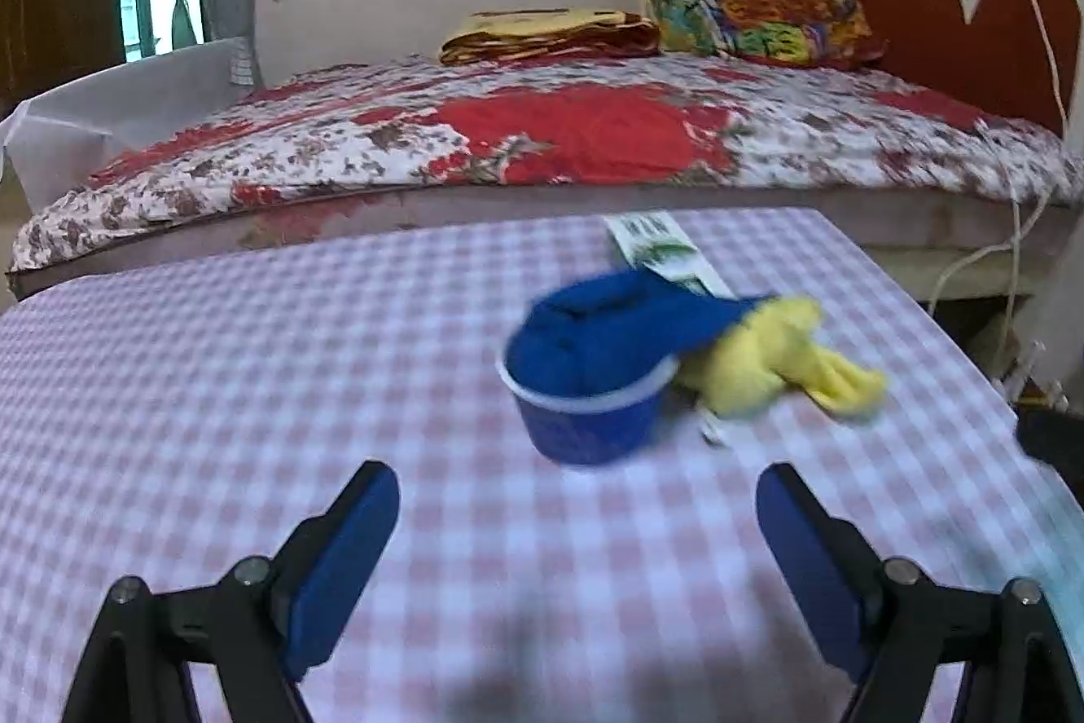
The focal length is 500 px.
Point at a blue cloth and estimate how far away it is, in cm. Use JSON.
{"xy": [593, 337], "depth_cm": 21.8}
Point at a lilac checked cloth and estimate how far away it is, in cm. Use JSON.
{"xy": [561, 650], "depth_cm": 16.4}
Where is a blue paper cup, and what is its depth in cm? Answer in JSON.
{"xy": [597, 429], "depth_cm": 21.4}
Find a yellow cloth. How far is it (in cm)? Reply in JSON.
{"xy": [770, 352], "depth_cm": 23.6}
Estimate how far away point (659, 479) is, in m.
0.230
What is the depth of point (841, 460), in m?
0.227
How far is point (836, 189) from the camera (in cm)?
51.0
